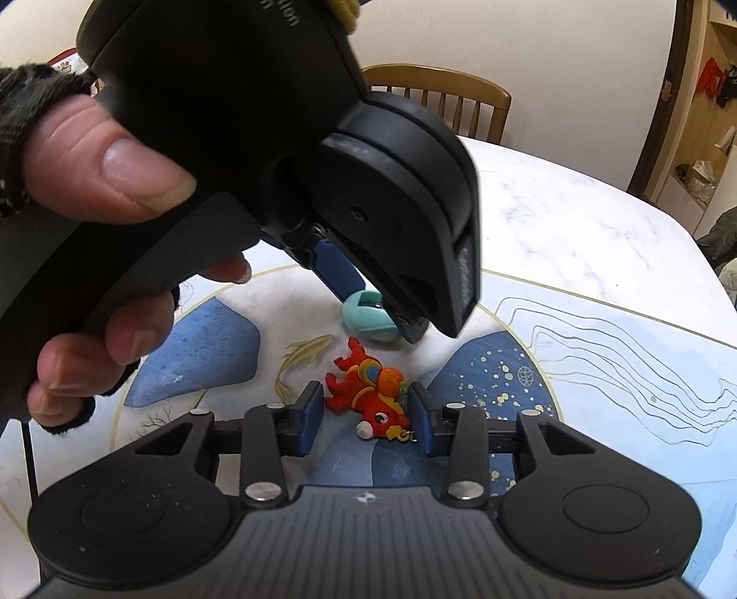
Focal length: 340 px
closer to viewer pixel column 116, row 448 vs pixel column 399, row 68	pixel column 116, row 448
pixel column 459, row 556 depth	4.0 cm
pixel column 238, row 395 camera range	16.5 cm
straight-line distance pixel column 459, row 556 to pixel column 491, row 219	28.9 cm
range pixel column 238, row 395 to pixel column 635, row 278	33.6 cm
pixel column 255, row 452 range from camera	7.0 cm
